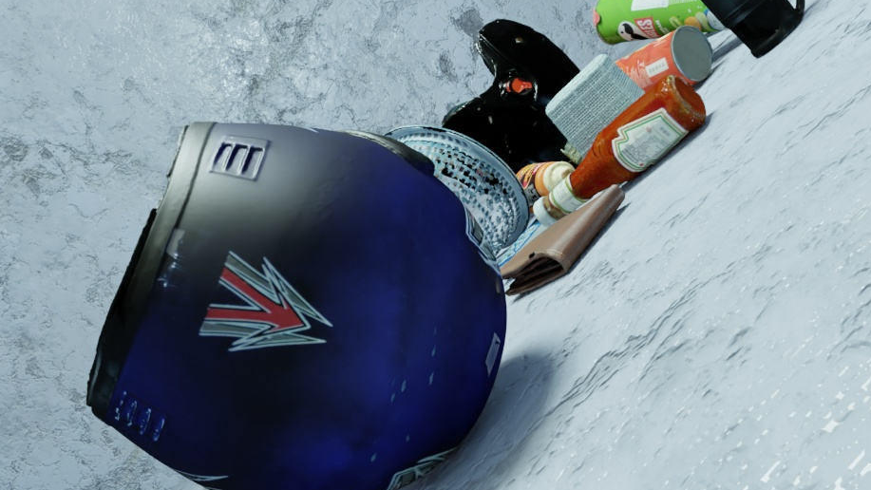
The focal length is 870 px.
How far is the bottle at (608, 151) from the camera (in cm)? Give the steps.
Edge pixels: (537, 220), (695, 90)
True size ≈ 20.3 cm
Size in the image = √((695 − 537)² + (220 − 90)²) = 205 px
Depth = focal length × true size ÷ size in the image = 870 × 20.3 ÷ 205 = 86.2 cm
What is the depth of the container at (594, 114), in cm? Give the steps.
Edge pixels: (631, 79), (563, 153)
True size ≈ 10.6 cm
Size in the image = √((631 − 563)² + (153 − 79)²) = 100 px
Depth = focal length × true size ÷ size in the image = 870 × 10.6 ÷ 100 = 92.2 cm
